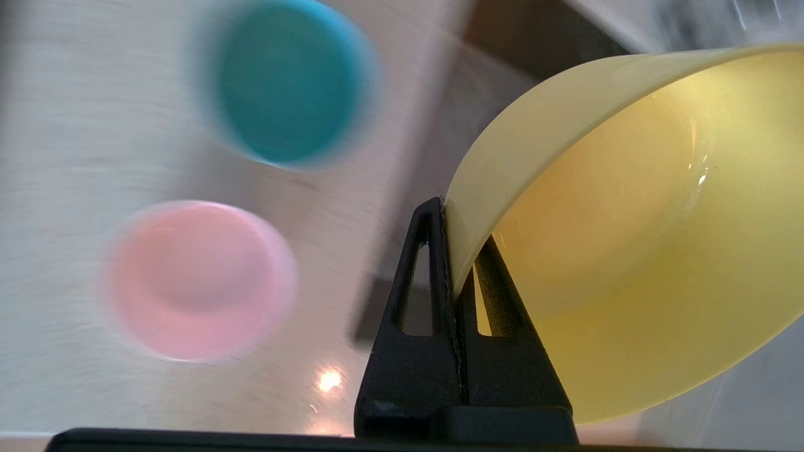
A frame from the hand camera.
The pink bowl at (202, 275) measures 14 cm across.
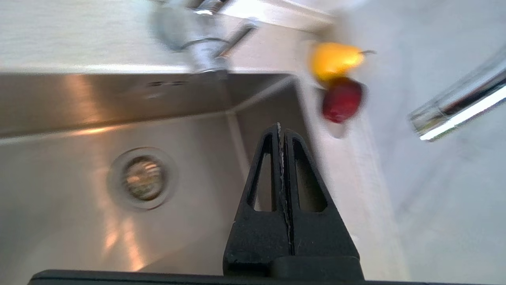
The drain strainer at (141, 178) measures 12 cm across.
